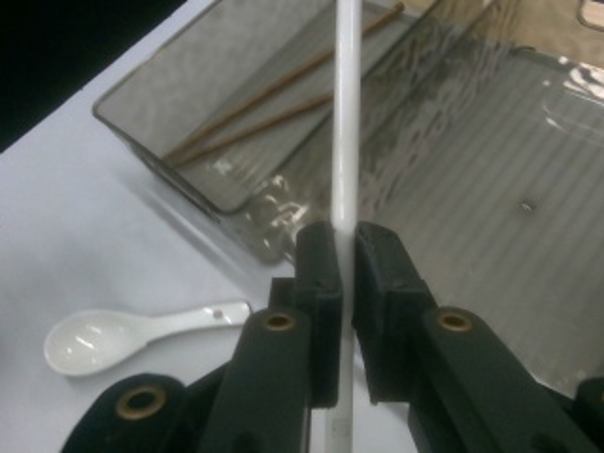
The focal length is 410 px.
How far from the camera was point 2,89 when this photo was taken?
468mm

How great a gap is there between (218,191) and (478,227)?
189 mm

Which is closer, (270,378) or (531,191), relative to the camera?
(270,378)

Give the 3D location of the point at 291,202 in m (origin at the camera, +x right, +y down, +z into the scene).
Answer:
(-0.006, -0.014, 0.237)

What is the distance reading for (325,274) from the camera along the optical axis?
0.08 meters

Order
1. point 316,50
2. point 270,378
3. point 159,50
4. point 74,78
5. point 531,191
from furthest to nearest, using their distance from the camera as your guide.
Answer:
point 74,78 → point 316,50 → point 159,50 → point 531,191 → point 270,378

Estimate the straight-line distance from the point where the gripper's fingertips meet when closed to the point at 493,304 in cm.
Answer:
16.3

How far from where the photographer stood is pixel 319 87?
34.7 centimetres

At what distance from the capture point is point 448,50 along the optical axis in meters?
0.24

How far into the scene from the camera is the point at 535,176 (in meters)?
0.27

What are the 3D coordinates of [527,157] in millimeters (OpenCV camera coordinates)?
(152, -46, 273)

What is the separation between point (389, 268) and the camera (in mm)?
80

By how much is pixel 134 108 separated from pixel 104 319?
0.506ft

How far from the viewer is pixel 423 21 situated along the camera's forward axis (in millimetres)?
250

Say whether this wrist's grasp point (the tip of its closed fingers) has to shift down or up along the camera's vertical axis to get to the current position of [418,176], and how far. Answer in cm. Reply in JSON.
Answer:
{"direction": "up", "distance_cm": 4.1}

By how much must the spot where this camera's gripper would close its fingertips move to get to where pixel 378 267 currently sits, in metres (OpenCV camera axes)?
(0.005, 0.001, -0.032)

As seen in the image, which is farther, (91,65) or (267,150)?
(91,65)

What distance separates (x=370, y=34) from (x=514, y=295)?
0.831 feet

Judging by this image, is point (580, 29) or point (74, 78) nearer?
point (580, 29)

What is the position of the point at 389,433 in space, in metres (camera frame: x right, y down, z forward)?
(0.047, 0.111, 0.219)

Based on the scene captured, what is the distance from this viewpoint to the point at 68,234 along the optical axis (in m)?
0.34

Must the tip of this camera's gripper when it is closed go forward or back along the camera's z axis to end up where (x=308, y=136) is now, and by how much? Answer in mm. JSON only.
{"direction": "forward", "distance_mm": 115}

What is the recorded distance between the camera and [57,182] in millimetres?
367

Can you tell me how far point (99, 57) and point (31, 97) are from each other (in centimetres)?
9.3

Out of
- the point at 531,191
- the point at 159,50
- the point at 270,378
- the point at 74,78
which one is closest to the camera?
the point at 270,378

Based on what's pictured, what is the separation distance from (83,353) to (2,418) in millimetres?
74

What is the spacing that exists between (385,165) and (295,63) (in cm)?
16.7
